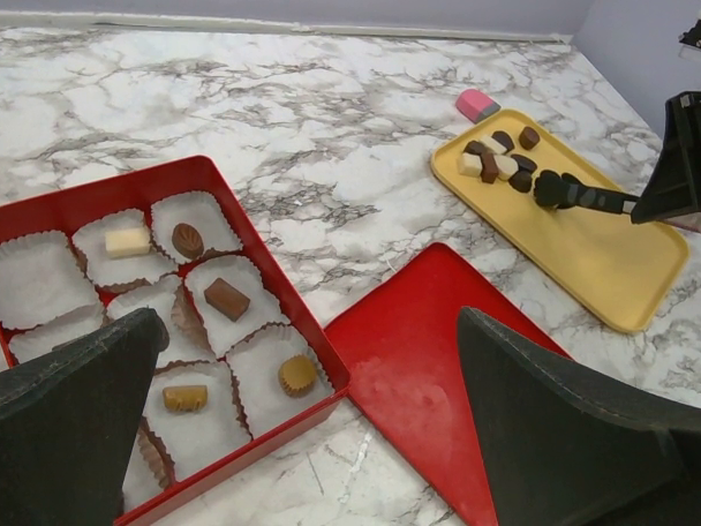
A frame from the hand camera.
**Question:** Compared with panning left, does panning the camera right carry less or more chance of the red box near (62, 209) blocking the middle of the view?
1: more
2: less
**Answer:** 2: less

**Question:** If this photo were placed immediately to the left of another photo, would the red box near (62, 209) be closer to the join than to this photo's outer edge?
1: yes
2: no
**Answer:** 2: no

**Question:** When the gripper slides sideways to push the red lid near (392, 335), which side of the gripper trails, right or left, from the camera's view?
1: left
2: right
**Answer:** 1: left

